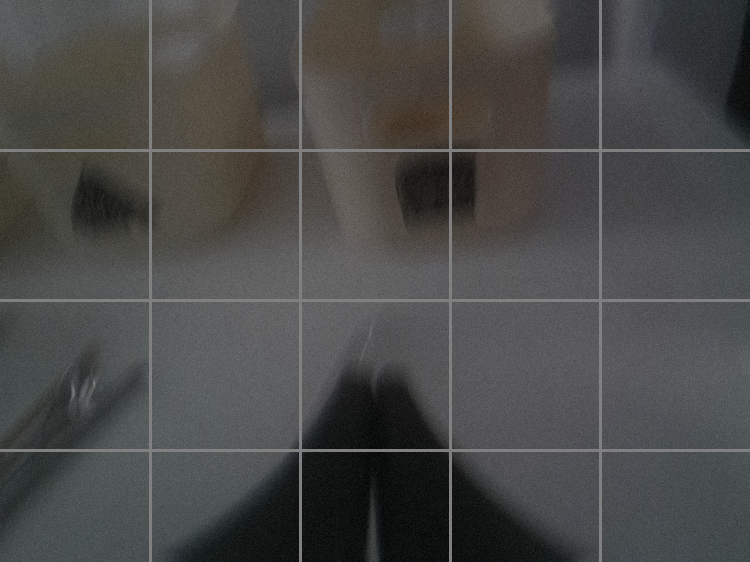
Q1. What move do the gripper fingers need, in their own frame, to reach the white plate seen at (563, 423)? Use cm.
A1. 10.5cm to the right; 12.1cm down; 16.0cm forward.

